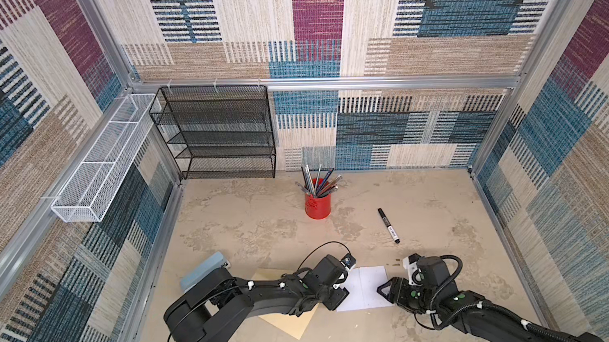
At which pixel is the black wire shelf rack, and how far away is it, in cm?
(210, 131), 110.5 cm
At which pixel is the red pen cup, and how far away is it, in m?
(317, 207), 1.036 m
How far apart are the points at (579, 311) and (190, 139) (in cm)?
127.5
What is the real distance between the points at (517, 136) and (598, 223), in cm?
39.0
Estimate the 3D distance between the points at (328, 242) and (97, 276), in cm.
61.3
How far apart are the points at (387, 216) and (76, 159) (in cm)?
90.1
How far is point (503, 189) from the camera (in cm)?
109.5
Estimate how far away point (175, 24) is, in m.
0.827
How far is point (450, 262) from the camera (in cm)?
97.9
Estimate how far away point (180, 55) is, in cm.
89.3
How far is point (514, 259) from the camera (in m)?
1.031
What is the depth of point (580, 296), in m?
0.783
